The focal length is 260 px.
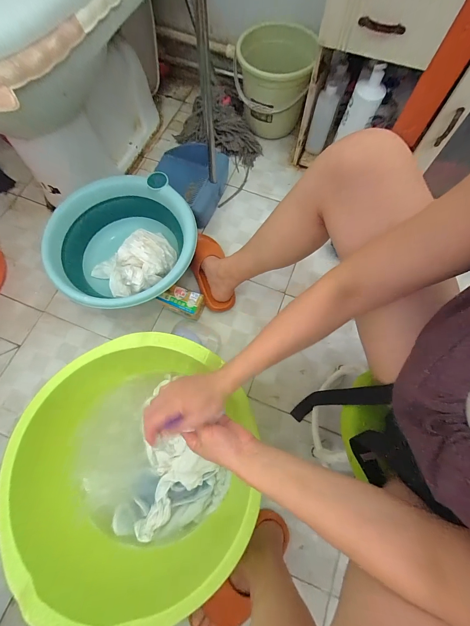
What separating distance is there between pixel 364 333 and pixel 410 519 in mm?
247

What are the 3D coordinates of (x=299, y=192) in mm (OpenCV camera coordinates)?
(106, -197, 430)

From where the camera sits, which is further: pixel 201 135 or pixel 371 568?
pixel 201 135

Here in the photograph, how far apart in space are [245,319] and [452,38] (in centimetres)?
70.0

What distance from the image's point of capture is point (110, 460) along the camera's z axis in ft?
1.854

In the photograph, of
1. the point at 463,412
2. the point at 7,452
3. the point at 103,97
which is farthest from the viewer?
the point at 103,97

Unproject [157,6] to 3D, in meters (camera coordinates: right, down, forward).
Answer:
(-0.238, -0.943, 0.809)

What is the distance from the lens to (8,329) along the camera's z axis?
0.706m

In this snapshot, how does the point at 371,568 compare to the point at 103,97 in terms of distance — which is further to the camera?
the point at 103,97

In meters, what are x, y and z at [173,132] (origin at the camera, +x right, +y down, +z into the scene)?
(-0.217, -0.634, 0.924)

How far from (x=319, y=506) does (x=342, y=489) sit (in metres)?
0.036

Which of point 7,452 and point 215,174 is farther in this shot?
point 215,174

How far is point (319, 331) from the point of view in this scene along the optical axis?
0.390 metres

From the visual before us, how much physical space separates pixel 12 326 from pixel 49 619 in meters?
0.620

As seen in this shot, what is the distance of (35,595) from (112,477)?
0.602 feet

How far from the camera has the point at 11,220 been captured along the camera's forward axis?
795 millimetres

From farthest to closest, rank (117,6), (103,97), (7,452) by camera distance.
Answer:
(103,97)
(117,6)
(7,452)

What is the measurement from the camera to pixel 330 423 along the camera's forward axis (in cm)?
63.6

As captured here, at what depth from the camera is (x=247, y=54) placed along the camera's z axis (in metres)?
0.832

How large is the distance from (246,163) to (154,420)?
856 millimetres

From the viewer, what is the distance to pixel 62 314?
72.0cm

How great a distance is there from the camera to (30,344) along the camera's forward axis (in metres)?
0.691

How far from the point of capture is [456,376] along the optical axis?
0.221 meters
